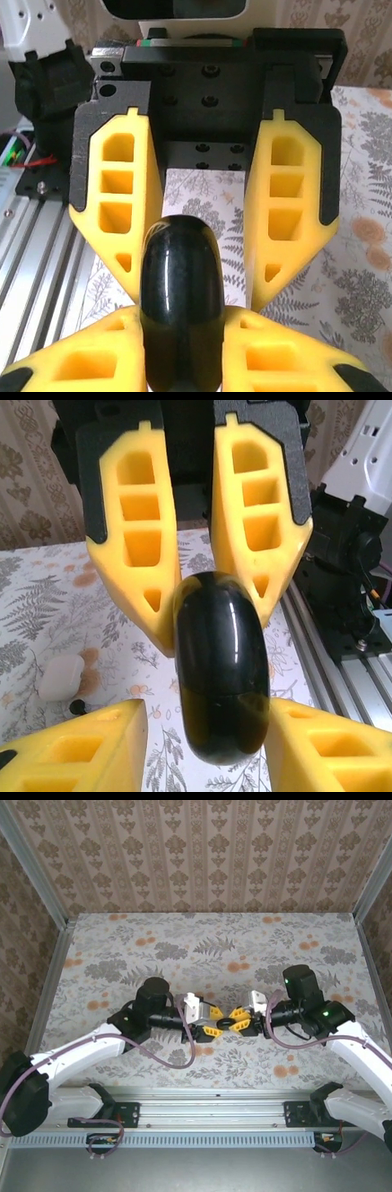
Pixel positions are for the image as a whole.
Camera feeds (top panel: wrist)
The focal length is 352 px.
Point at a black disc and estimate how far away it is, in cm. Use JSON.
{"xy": [179, 310], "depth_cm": 7.6}
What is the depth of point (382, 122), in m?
0.59
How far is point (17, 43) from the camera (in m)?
0.36
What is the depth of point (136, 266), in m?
0.11
